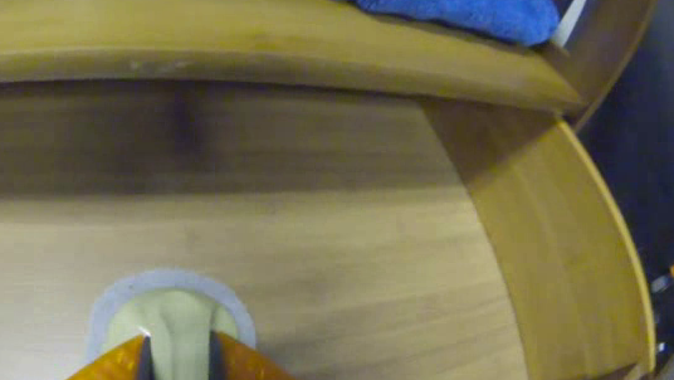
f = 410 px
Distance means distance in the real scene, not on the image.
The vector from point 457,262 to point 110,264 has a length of 21.6 cm.
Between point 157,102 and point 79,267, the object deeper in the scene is point 157,102.
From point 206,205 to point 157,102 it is 10.0 cm.
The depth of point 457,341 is 23.3 cm.
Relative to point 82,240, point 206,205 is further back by 4.3 cm.
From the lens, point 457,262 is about 27.0 cm away.
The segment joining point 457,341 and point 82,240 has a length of 22.9 cm.
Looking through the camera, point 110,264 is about 18.1 cm away.
